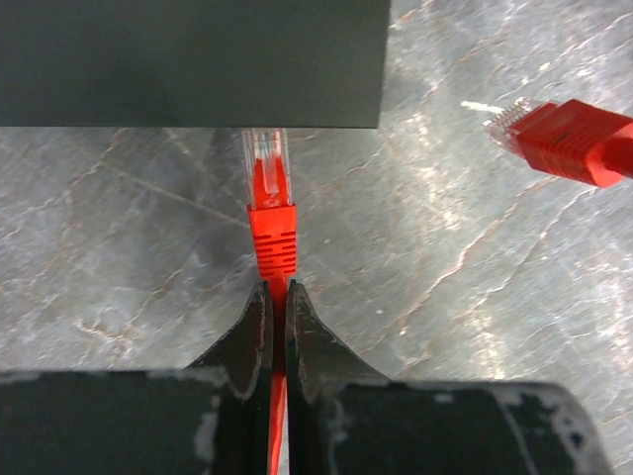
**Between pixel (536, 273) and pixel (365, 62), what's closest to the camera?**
pixel (365, 62)

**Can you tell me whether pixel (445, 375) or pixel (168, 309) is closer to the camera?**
pixel (168, 309)

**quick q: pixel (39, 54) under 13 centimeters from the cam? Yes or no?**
yes

